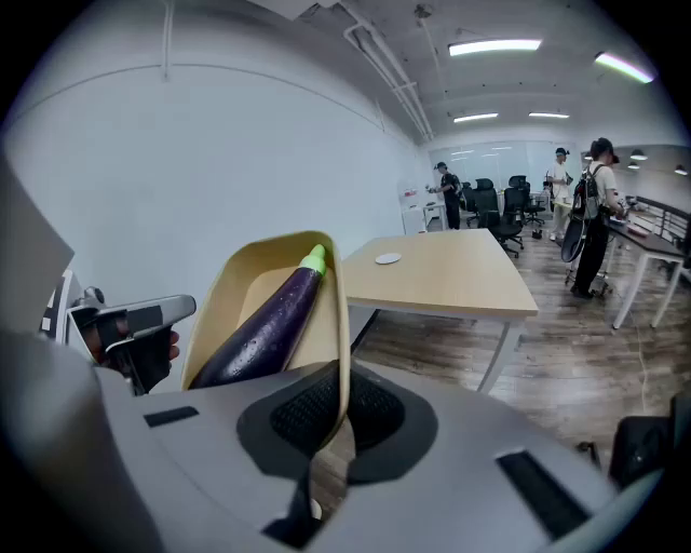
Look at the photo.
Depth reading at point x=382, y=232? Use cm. 171.6 centimetres.
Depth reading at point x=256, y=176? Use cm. 64.7 centimetres.
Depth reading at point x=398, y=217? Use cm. 215.0 centimetres.
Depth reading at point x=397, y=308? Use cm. 56.4 centimetres.
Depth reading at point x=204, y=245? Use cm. 51.0 centimetres.
